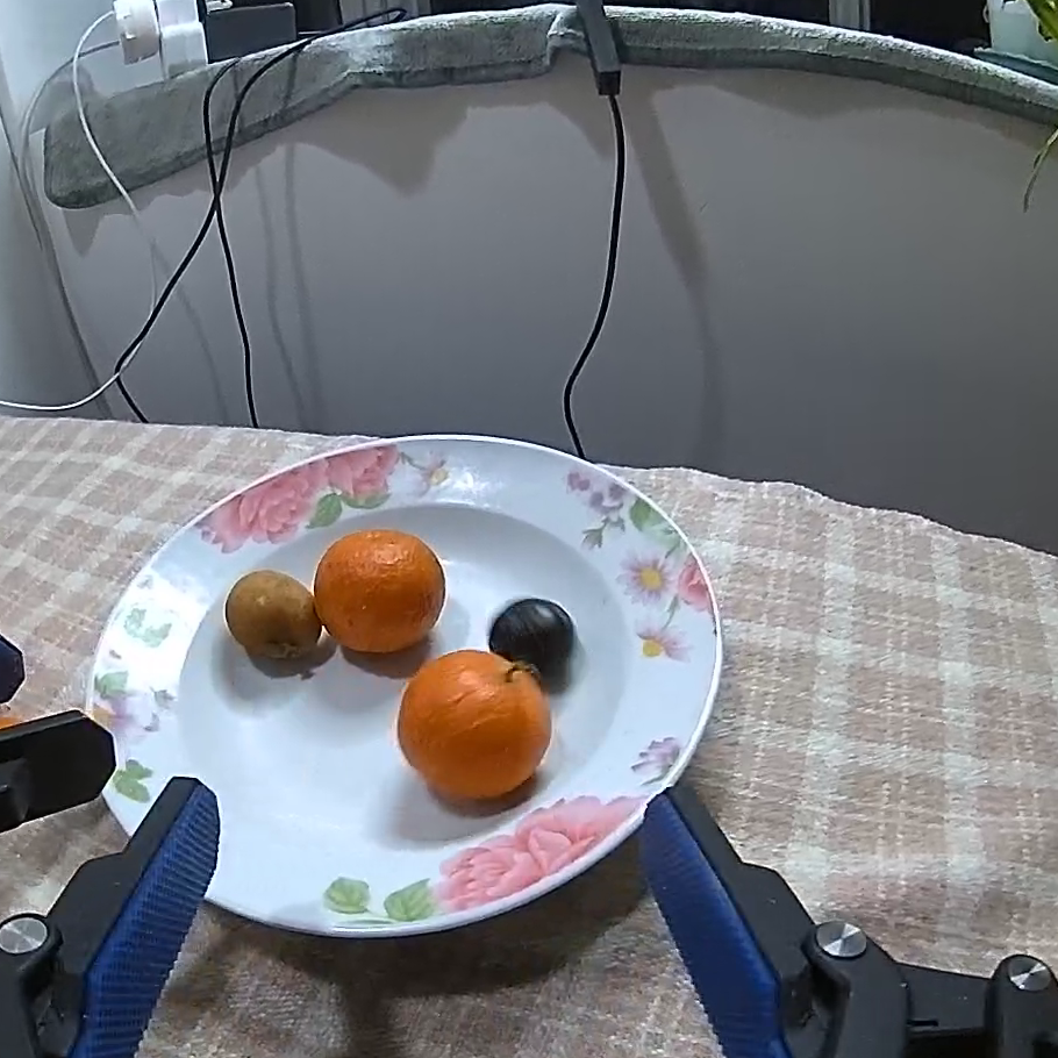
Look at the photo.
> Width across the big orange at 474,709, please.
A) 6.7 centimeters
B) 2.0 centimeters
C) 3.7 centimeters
C
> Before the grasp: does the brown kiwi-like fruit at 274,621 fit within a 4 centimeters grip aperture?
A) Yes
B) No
A
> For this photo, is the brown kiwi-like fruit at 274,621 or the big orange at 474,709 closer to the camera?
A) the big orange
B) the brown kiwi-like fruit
A
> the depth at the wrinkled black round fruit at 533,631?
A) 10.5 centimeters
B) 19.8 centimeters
B
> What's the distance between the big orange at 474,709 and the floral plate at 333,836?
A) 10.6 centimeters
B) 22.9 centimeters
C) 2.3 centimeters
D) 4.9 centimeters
D
